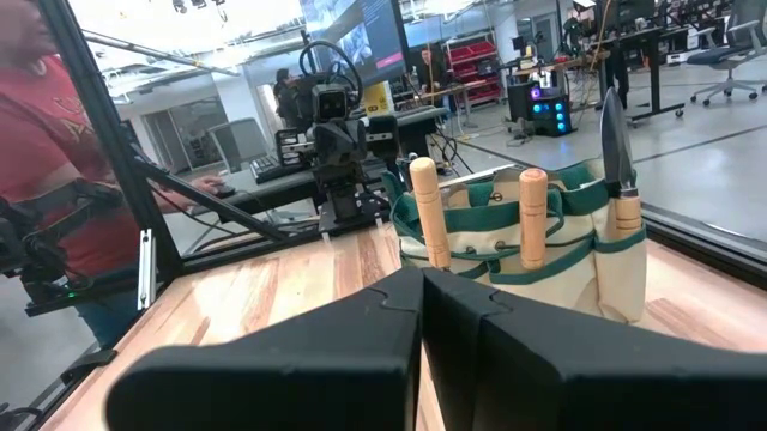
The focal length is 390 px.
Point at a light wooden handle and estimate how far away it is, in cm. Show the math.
Location: (627, 204)
Endpoints: (627, 198), (629, 236)
Size in the image = sqrt((629 - 627)**2 + (236 - 198)**2) = 38 px
Physical size ~ 2.8 cm
Distance = focal length * physical size / size in the image = 390 * 2.8 / 38 = 28.7 cm
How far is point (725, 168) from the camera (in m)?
2.639
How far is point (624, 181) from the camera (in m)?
0.280
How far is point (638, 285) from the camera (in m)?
0.292
